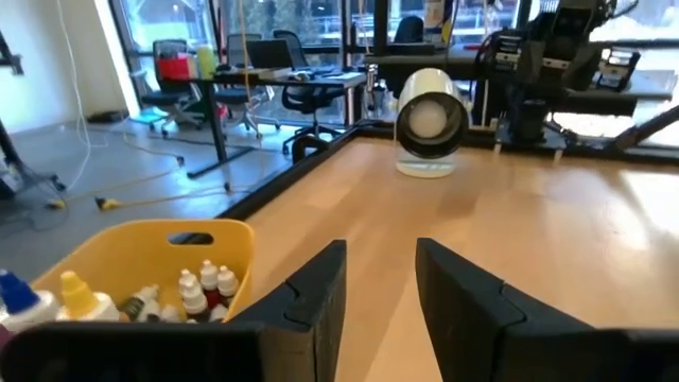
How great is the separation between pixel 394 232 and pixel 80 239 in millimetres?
2354

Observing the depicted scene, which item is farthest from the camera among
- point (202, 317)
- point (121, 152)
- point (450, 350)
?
point (121, 152)

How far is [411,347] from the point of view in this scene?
278 millimetres

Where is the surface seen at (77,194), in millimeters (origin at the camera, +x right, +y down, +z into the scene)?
(-2074, 6, 2658)

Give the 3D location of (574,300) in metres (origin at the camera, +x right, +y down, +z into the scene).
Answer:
(0.220, 0.101, 0.321)

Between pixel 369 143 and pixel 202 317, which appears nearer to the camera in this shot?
pixel 202 317

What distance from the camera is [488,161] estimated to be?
644 millimetres

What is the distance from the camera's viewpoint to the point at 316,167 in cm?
64.3

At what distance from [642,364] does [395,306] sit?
0.984ft

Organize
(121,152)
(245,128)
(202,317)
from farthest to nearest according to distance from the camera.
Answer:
(245,128) → (121,152) → (202,317)

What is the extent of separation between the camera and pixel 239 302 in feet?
0.864

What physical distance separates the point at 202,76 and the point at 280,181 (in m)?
2.241

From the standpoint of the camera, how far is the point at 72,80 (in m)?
4.299

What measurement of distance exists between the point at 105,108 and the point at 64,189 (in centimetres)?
232.0

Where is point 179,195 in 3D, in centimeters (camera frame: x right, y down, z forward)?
(-123.3, 1.3, 259.0)

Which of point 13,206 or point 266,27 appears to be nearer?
point 13,206

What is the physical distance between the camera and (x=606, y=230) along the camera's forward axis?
425 mm

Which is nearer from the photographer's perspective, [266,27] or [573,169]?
[573,169]

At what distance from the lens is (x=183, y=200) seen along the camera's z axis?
253.7cm

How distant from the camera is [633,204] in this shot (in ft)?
1.583

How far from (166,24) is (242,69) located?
2.625 metres

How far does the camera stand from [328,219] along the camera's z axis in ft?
1.546

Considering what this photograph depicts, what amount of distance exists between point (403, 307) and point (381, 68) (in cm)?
91.0
